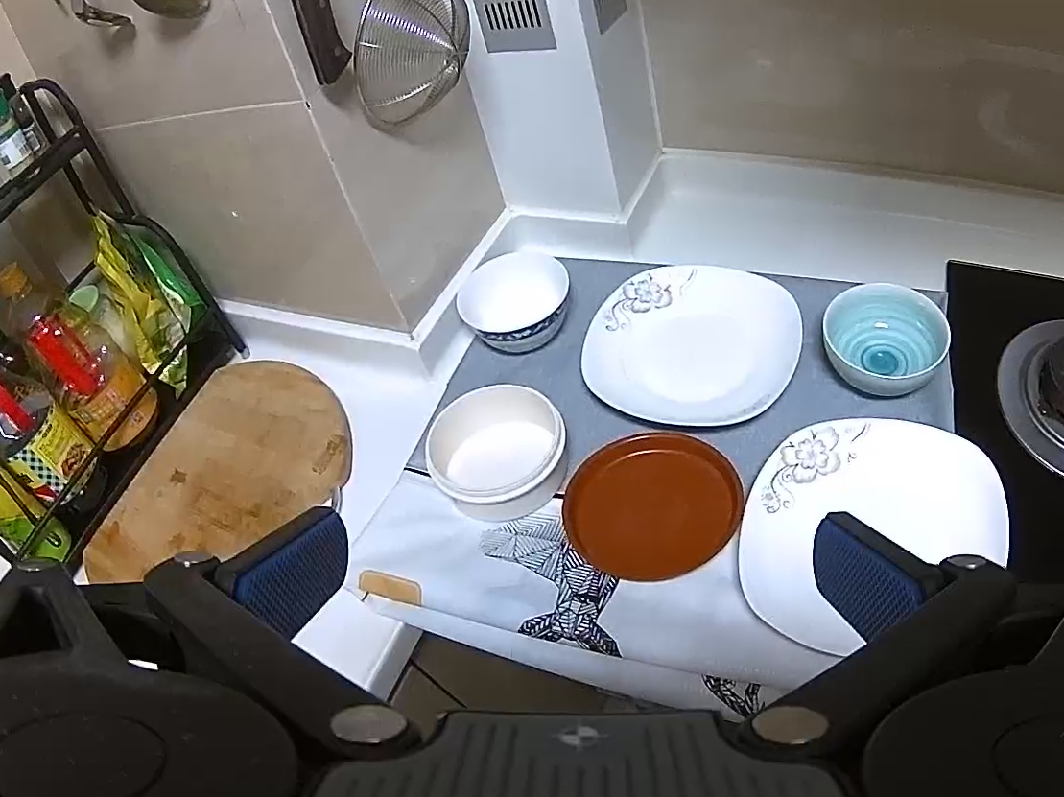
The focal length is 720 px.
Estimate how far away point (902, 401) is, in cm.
60.2
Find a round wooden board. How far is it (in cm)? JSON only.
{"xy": [224, 462], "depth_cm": 68.8}
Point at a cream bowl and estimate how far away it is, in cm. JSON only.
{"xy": [495, 455], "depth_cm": 62.8}
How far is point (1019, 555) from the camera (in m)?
0.48
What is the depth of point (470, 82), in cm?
70.8
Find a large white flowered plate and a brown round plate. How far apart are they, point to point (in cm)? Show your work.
Large white flowered plate: pixel (925, 489), depth ≈ 53.2 cm
Brown round plate: pixel (650, 506), depth ≈ 57.1 cm
Gap in the image plane ≈ 22.5 cm
Depth gap = 57.1 − 53.2 = 3.9 cm
Total distance = √(gap in the image plane² + depth gap²) = √(22.5² + 3.9²) = 22.8 cm
